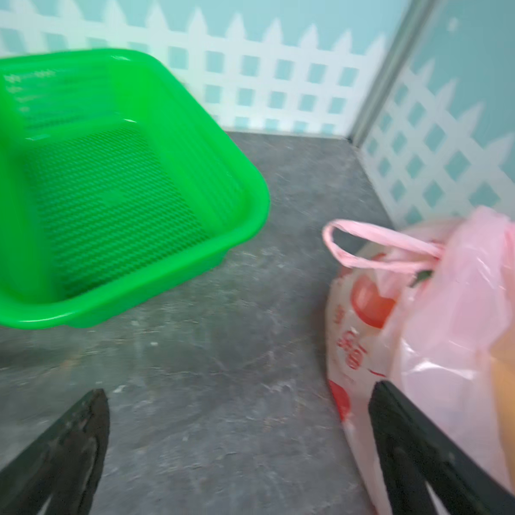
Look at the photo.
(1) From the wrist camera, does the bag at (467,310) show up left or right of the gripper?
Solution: right
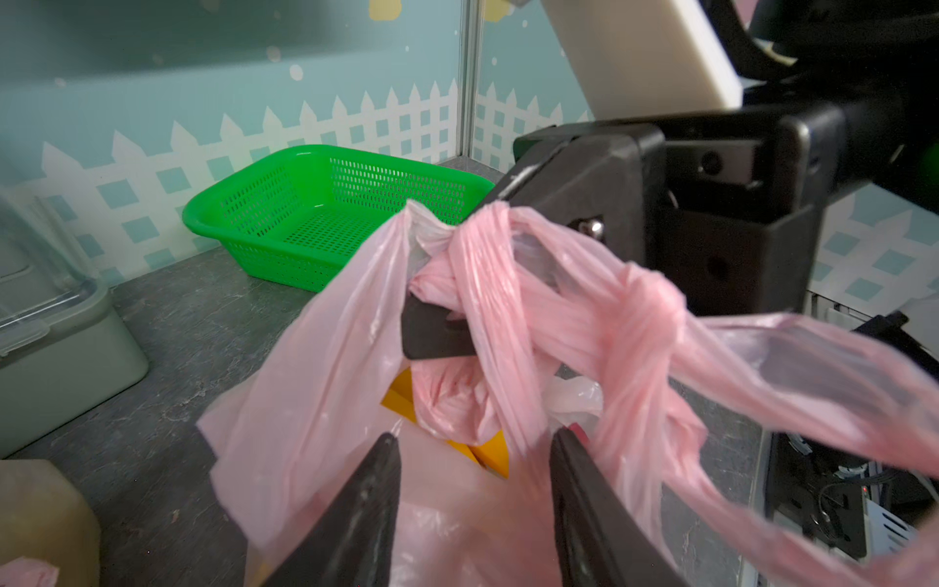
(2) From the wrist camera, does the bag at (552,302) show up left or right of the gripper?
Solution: right
